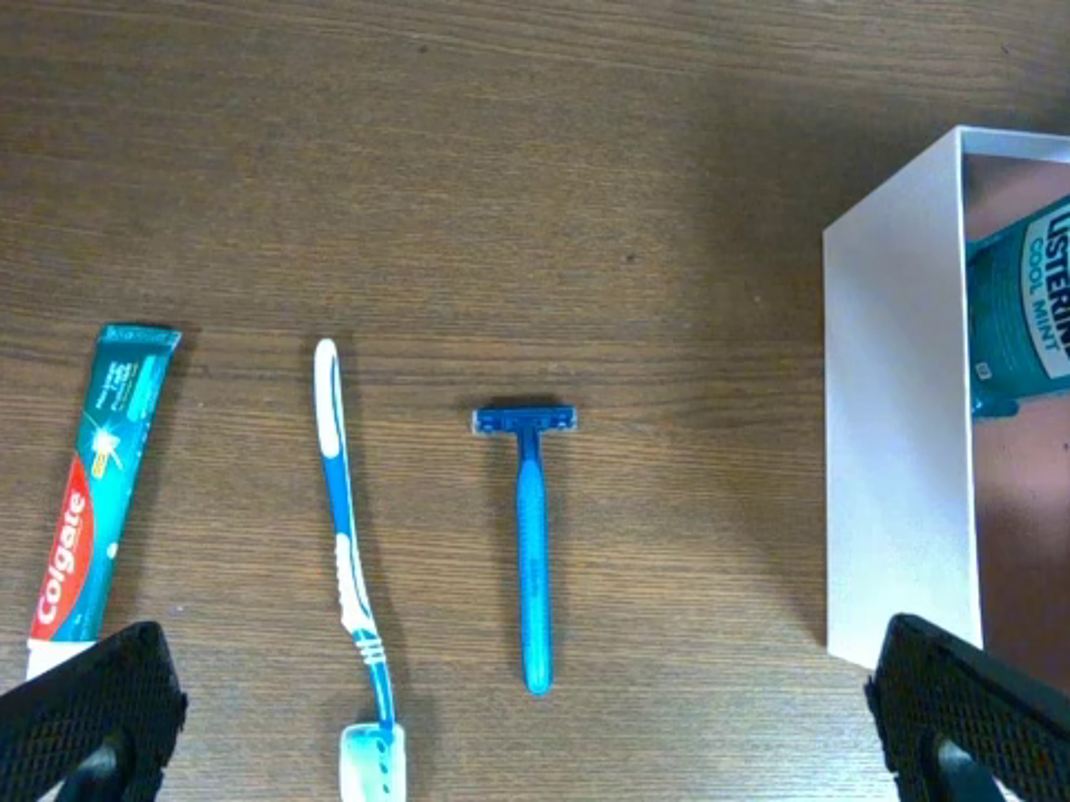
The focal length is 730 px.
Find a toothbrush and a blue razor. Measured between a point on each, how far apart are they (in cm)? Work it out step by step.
Toothbrush: at (375, 742), depth ~ 27.1 cm
Blue razor: at (522, 422), depth ~ 29.8 cm
Gap across the image ~ 13.2 cm
Depth gap = 29.8 - 27.1 = 2.7 cm
Total distance = sqrt(gap across the image**2 + depth gap**2) = sqrt(13.2**2 + 2.7**2) = 13.5 cm
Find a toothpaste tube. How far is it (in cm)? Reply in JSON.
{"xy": [132, 346], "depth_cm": 29.0}
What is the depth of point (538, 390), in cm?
31.1
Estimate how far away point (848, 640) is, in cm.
28.5
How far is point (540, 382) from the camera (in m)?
0.312
